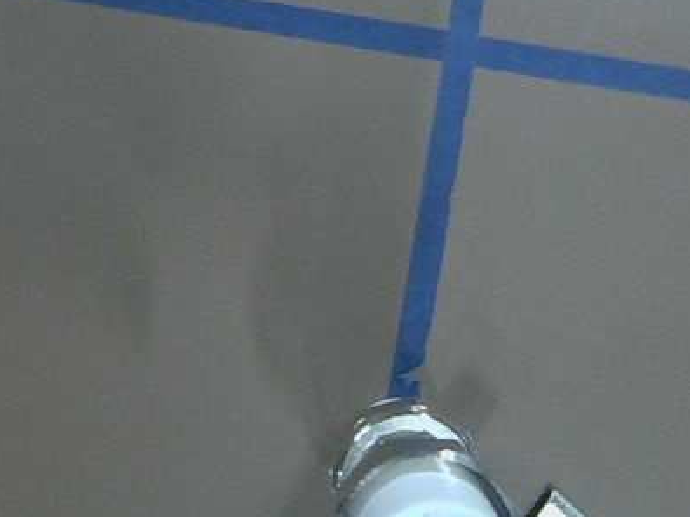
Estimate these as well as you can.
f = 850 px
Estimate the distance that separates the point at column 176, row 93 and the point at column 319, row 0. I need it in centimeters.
Approx. 5.4 centimeters
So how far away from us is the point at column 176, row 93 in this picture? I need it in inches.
Approx. 10.8 inches
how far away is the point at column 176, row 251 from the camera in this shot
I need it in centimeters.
Approx. 27.6 centimeters
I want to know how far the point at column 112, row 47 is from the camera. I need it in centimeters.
Approx. 27.5 centimeters
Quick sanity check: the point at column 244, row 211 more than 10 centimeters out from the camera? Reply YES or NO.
YES
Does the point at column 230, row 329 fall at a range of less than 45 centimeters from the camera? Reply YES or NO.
YES
